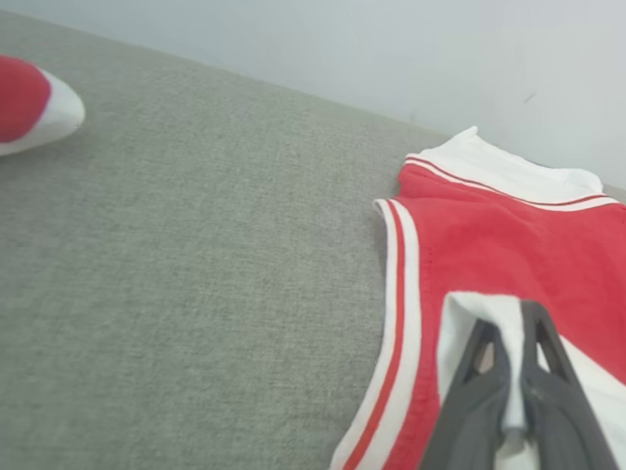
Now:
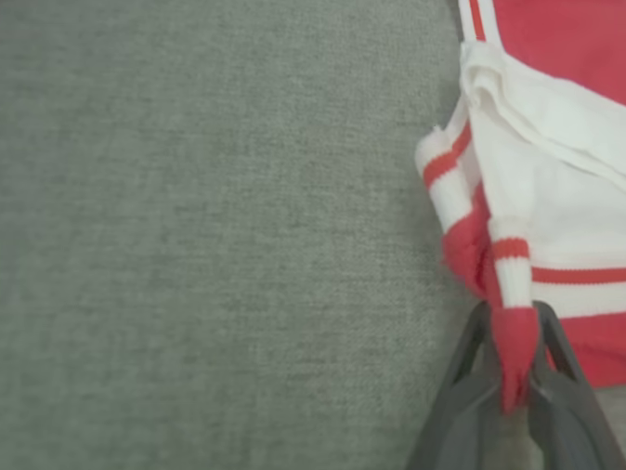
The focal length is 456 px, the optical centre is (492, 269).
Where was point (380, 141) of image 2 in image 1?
[267, 444]
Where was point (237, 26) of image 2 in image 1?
[145, 302]
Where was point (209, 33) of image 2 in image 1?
[113, 314]
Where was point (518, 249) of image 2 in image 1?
out of view
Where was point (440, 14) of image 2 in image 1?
[356, 269]
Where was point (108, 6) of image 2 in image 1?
[13, 279]
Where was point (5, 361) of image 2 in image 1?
out of view
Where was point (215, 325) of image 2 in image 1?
out of view
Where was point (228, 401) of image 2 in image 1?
out of view
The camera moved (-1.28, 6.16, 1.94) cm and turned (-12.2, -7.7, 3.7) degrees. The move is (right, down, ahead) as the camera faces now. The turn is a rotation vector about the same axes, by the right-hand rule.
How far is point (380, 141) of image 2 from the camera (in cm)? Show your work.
In image 1: (267, 444)
Lens distortion: small
Corrected for the turn = (267, 444) rotated by (12.2, 7.7, -3.7) degrees = (356, 344)
Shift in y = 344 - 141 = 203 px
Pixels from centre = 344 - 269 = 75 px
Depth = (focal length * move down - pixels from centre * move ahead) / shift = (456 * 6.16 - 75 * 1.94) / 203 = (2808.96 - 145.5) / 203 = 2663.46 / 203 = 13.1 cm
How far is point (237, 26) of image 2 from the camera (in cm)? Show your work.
In image 1: (145, 302)
Lens distortion: too large to triangulate
Depth ~ 14.2 cm
